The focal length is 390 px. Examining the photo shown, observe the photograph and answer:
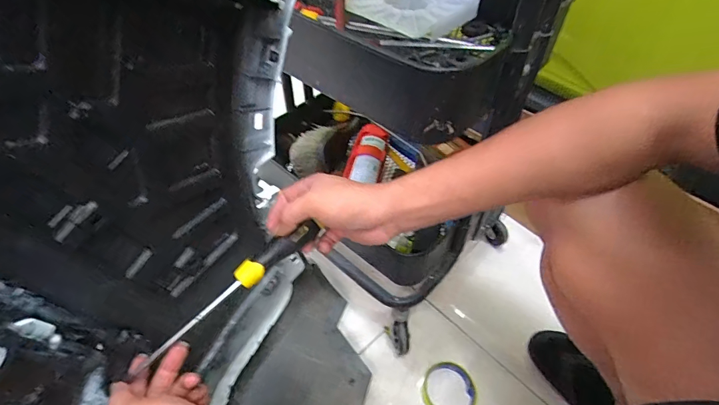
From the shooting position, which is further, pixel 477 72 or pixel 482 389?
pixel 482 389

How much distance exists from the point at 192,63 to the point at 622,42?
0.916 metres

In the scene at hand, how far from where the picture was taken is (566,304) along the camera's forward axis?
1.448 ft

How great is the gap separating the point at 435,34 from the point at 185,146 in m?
0.364

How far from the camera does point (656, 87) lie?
314 millimetres

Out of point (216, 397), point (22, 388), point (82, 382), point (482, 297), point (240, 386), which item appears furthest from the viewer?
point (482, 297)

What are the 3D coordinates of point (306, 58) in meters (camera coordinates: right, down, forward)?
(-0.059, -0.161, 0.440)

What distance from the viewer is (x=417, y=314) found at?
2.391 ft

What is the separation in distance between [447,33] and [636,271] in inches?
15.38

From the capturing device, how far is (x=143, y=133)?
1.140 feet

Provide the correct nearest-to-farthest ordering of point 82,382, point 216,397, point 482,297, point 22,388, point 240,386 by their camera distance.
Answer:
point 22,388 < point 82,382 < point 216,397 < point 240,386 < point 482,297

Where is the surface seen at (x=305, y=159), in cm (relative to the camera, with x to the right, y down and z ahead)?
(-10.4, -8.2, 75.3)

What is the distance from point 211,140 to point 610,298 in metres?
0.428

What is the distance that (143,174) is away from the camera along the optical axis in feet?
1.173

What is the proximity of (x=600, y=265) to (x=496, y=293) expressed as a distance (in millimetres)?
437

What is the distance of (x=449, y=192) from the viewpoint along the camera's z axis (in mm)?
356

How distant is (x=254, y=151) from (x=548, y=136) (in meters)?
0.306

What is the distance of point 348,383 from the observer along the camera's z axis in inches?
23.44

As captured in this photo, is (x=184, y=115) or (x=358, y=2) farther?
(x=358, y=2)

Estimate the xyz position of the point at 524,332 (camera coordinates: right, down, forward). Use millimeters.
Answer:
(305, 240, 726)

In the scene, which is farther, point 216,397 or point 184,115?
point 216,397

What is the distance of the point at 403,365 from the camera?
667mm

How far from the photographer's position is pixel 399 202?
0.364 meters
